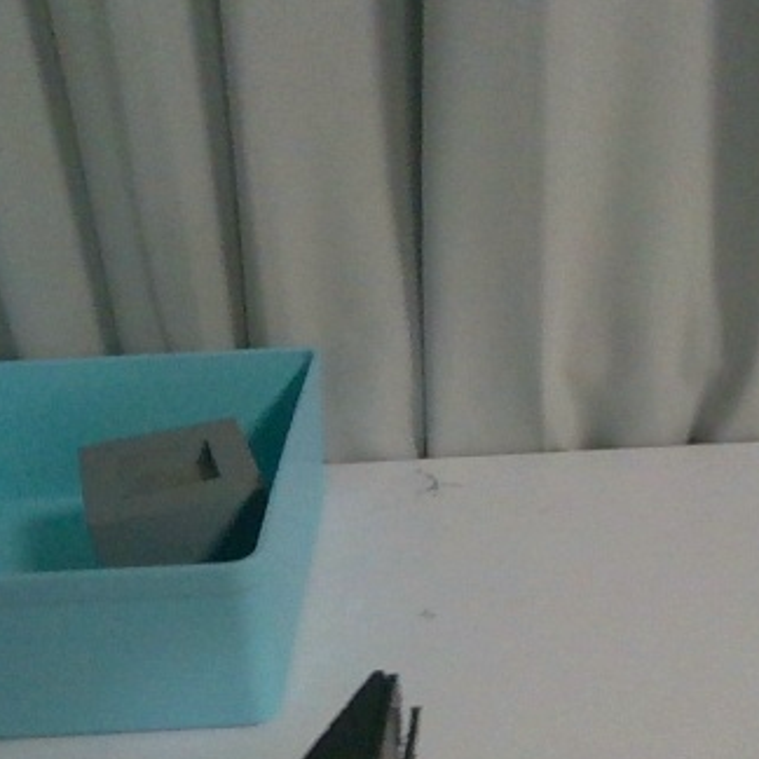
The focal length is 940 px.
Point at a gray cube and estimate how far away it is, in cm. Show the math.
Position in the image: (169, 495)
Edges: (85, 514), (260, 481)
Apparent span = sqrt((260 - 85)^2 + (514 - 481)^2) = 178 px
Real span ≈ 8.7 cm
Distance = focal length * real span / apparent span = 940 * 8.7 / 178 = 45.9 cm
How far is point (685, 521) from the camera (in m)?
0.599
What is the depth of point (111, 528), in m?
0.459
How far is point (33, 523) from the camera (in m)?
0.609
